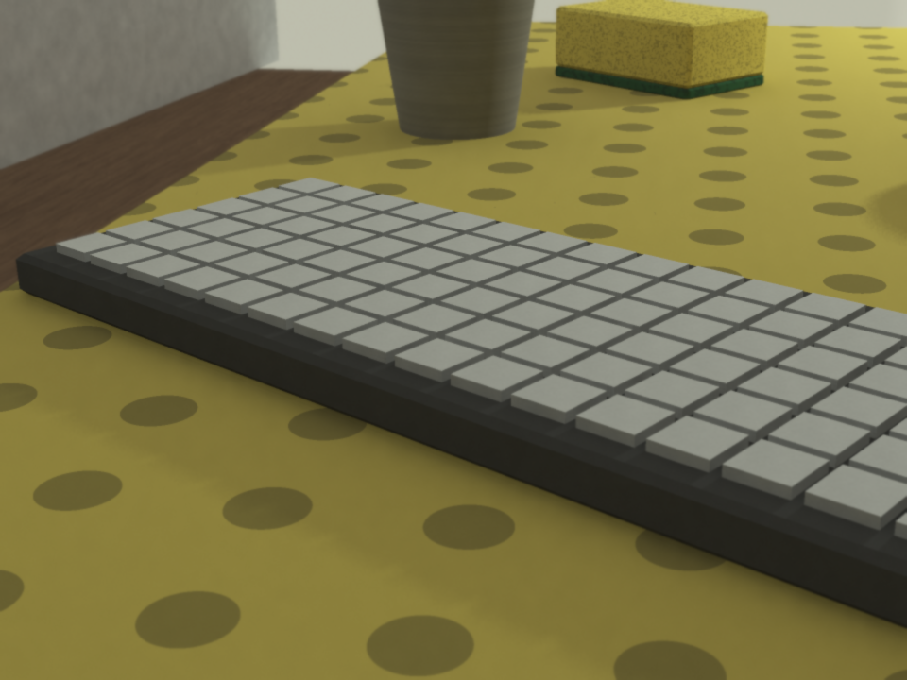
In camera coordinates, the keyboard @ (543, 365) has a depth of 33.4 cm.
In camera coordinates, the sponge @ (661, 46) has a depth of 73.5 cm.
In camera coordinates, the spot at pixel (216, 301) has a depth of 38.6 cm.
In camera coordinates, the spot at pixel (855, 416) has a depth of 30.3 cm.
In camera coordinates, the spot at pixel (61, 438) has a depth of 33.7 cm.
In camera coordinates, the spot at pixel (690, 424) has a depth of 30.0 cm.
Along the camera's viewing axis, the spot at pixel (250, 233) is 44.4 cm out.
The distance between the lens and the spot at pixel (623, 75) is 76.3 cm.
